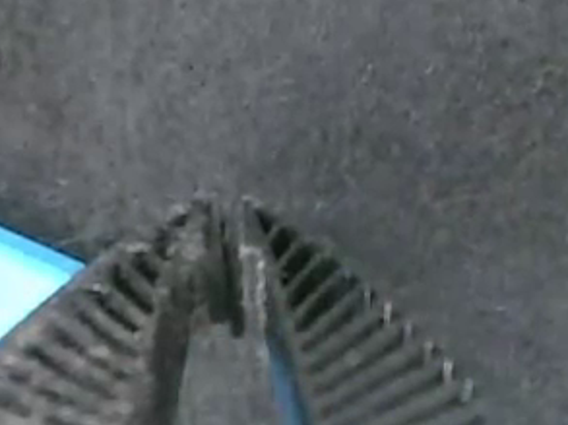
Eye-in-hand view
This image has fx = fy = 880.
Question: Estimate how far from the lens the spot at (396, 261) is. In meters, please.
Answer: 0.137 metres

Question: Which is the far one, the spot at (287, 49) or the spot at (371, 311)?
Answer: the spot at (287, 49)

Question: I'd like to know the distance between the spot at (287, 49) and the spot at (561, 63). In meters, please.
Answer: 0.041 metres

